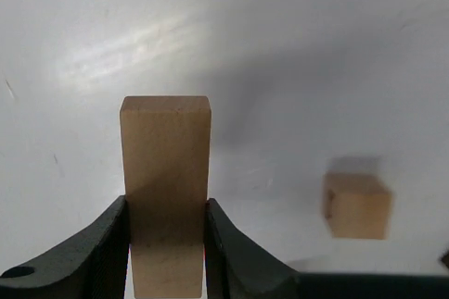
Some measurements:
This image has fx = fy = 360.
Question: Is the claim 'the tan cube @ <357, 199> is not on the left side of the photo' correct?
Answer: Yes.

Question: If you set aside whichever of the oblong tan block @ <166, 130> and the tan cube @ <357, 199> is farther from the camera, is the oblong tan block @ <166, 130> what remains?
Answer: Yes.

Question: Rebuilding this photo as paper cutout layers, should the oblong tan block @ <166, 130> be placed in front of the tan cube @ <357, 199>?
Answer: Yes.

Question: Which would a vertical shutter slit moving right-to-left across the frame expose first, the tan cube @ <357, 199> or the oblong tan block @ <166, 130>?
Answer: The tan cube.

Question: If the robot collected items in top-down order as shown in the photo, which of the oblong tan block @ <166, 130> or the tan cube @ <357, 199> would be collected earlier?
Answer: The oblong tan block.

